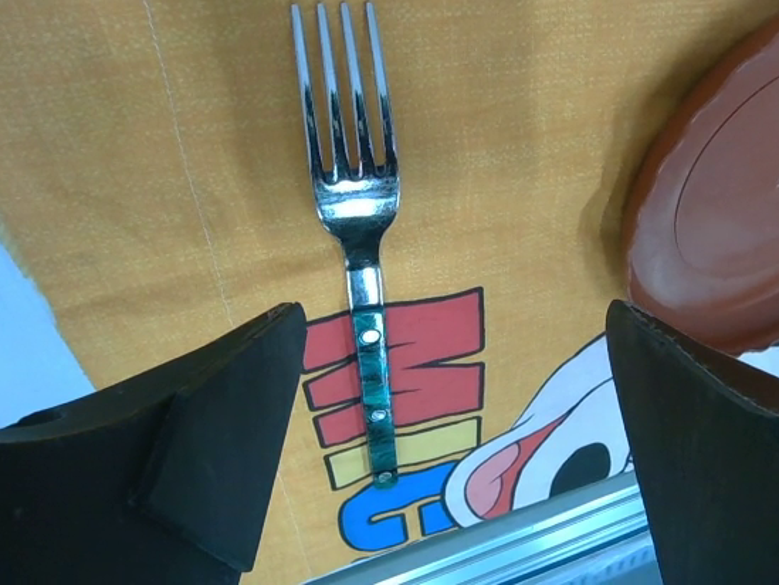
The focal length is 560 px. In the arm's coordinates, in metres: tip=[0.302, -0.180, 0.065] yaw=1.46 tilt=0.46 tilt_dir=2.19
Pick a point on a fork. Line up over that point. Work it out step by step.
Fork: pixel (355, 200)
Going straight down, the gripper lands at: (405, 232)
Error right in the image ≈ -0.017 m
Error up in the image ≈ 0.020 m
Image right, in the arm's axes = (cos(yaw), sin(yaw)) = (cos(1.46), sin(1.46)) = (0.111, 0.994)
Image up, in the arm's axes = (-sin(yaw), cos(yaw)) = (-0.994, 0.111)
Move = error right × image right + error up × image up = -0.017 × (0.111, 0.994) + 0.020 × (-0.994, 0.111) = (-0.022, -0.015) m
New position = tip + move = (0.302, -0.180) + (-0.022, -0.015) = (0.280, -0.195) m
Length of the move = √((-0.022)² + (-0.015)²) = 0.027 m
Lined up before the move (within 0.02 m)? 0.027 ≥ 0.02, so no
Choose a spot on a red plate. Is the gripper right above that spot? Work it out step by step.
Red plate: pixel (759, 226)
Going straight down, the gripper lands at: (405, 232)
Error right in the image ≈ 0.161 m
Error up in the image ≈ -0.030 m
Image right, in the arm's axes = (cos(yaw), sin(yaw)) = (cos(1.46), sin(1.46)) = (0.111, 0.994)
Image up, in the arm's axes = (-sin(yaw), cos(yaw)) = (-0.994, 0.111)
Move = error right × image right + error up × image up = 0.161 × (0.111, 0.994) + (-0.030) × (-0.994, 0.111) = (0.048, 0.157) m
New position = tip + move = (0.302, -0.180) + (0.048, 0.157) = (0.350, -0.023) m
Length of the move = √(0.048² + 0.157²) = 0.164 m
Lined up (within 0.02 m)? 0.164 ≥ 0.02, so no
